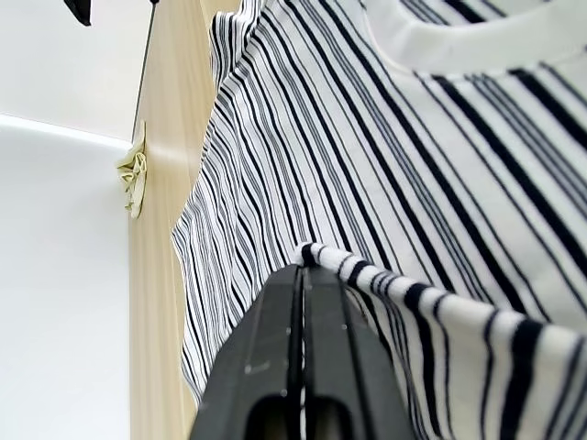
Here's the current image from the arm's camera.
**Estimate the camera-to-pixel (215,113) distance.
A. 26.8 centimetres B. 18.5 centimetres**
A. 26.8 centimetres

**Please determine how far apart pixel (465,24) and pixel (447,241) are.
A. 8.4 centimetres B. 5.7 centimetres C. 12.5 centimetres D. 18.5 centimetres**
A. 8.4 centimetres

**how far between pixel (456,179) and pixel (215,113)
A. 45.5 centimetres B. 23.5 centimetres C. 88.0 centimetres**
B. 23.5 centimetres

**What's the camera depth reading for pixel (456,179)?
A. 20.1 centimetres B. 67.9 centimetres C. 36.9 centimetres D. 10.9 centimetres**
D. 10.9 centimetres

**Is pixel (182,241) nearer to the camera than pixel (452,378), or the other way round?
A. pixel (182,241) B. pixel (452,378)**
B. pixel (452,378)

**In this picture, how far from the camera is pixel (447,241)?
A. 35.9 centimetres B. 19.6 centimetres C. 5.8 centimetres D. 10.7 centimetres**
D. 10.7 centimetres

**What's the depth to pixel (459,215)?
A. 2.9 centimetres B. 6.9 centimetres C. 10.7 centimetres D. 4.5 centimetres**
C. 10.7 centimetres

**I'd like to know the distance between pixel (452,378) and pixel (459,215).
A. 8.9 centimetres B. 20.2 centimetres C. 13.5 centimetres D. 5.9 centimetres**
D. 5.9 centimetres

